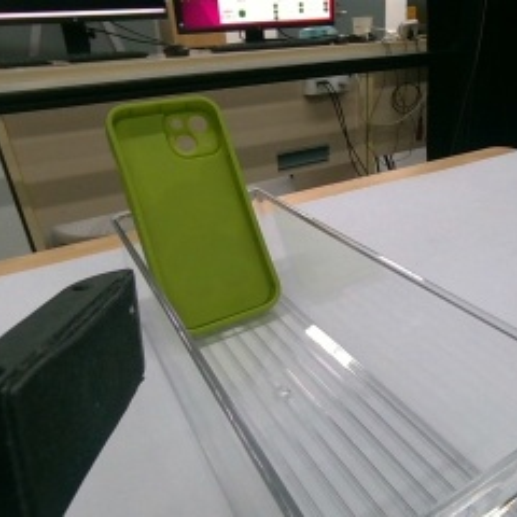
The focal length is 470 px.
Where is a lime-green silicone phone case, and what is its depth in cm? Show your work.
Pixel: (199, 231)
Opposite edges: (155, 102), (230, 323)
Span in the image = √((230 - 155)² + (323 - 102)²) = 233 px
True span ≈ 15.2 cm
Depth = focal length · true span / span in the image = 470 · 15.2 / 233 = 30.7 cm
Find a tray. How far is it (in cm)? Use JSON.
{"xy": [408, 412], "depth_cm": 22.8}
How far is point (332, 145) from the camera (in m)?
1.753
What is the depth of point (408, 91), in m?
1.806
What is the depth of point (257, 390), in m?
0.248
